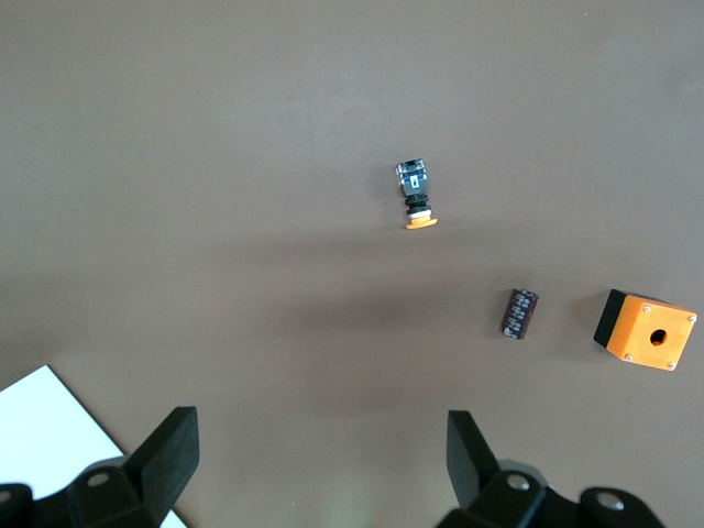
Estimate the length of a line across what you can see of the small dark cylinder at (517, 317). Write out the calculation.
Actual size ≈ 6.5 cm
Edges: (510, 337), (527, 290)
Apparent size = √((527 - 510)² + (337 - 290)²) = 50 px
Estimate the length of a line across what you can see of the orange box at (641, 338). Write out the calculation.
Actual size ≈ 8.1 cm
Edges: (633, 363), (653, 301)
Apparent size = √((653 - 633)² + (363 - 301)²) = 65 px
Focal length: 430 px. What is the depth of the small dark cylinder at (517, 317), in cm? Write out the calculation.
Distance = focal length · actual size / apparent size = 430 · 6.5 / 50 = 55.9 cm
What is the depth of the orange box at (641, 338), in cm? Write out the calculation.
Distance = focal length · actual size / apparent size = 430 · 8.1 / 65 = 53.6 cm
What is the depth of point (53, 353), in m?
0.581
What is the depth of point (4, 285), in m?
0.559
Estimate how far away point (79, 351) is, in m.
0.580
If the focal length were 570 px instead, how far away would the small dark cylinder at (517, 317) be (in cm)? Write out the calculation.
Distance = focal length · actual size / apparent size = 570 · 6.5 / 50 = 74.1 cm
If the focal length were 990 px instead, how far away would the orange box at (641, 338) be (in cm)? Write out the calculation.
Distance = focal length · actual size / apparent size = 990 · 8.1 / 65 = 123.4 cm
